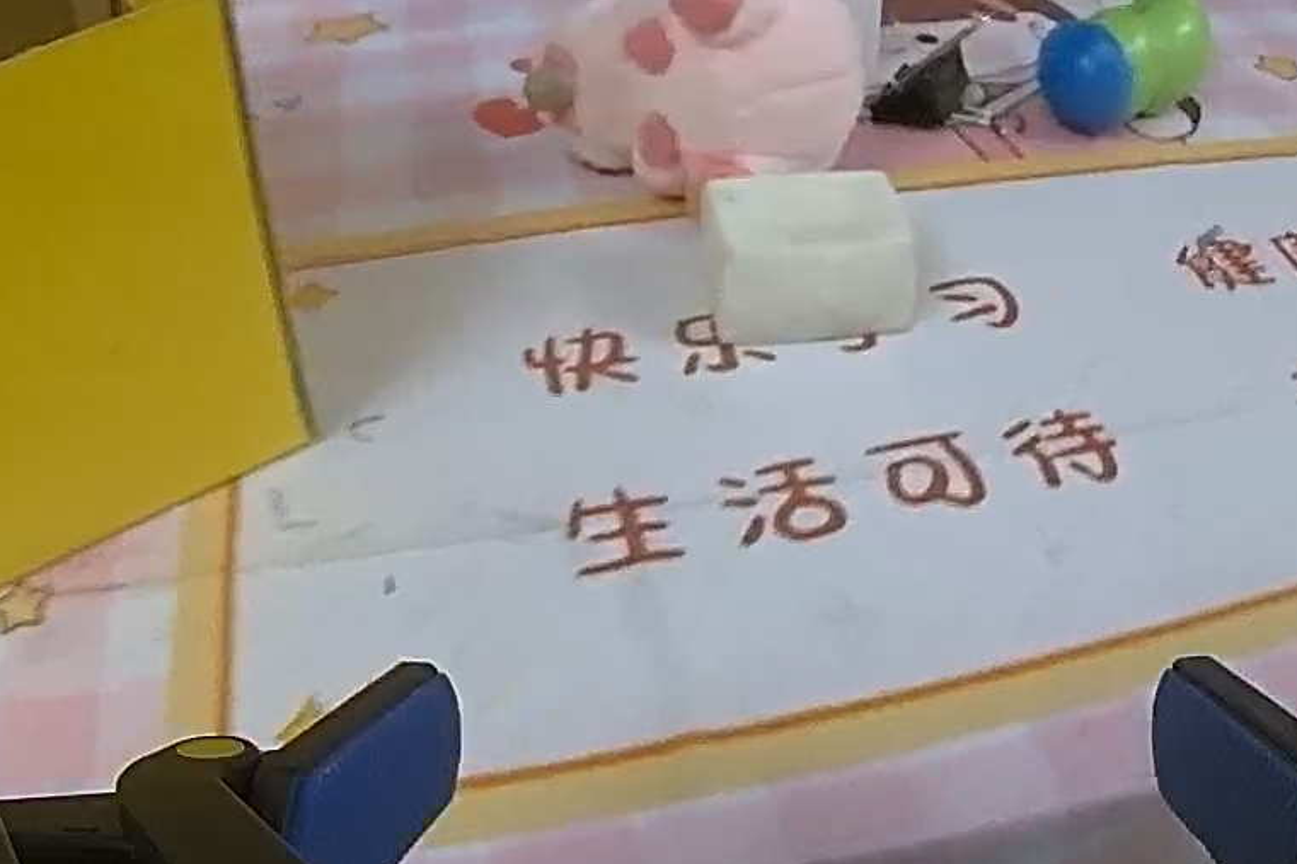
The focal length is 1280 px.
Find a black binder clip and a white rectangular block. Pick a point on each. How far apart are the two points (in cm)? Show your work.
Black binder clip: at (926, 84), depth ≈ 43.5 cm
White rectangular block: at (810, 254), depth ≈ 32.8 cm
Offset in the image plane ≈ 8.0 cm
Depth offset = 43.5 − 32.8 = 10.7 cm
Straight-line distance = √(offset in the image plane² + depth offset²) = √(8.0² + 10.7²) = 13.4 cm
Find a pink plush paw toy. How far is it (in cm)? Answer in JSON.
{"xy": [721, 58], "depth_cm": 35.7}
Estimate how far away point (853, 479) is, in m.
0.30
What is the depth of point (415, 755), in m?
0.12
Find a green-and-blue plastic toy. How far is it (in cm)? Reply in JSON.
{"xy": [1130, 50], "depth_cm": 42.9}
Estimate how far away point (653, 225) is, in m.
0.38
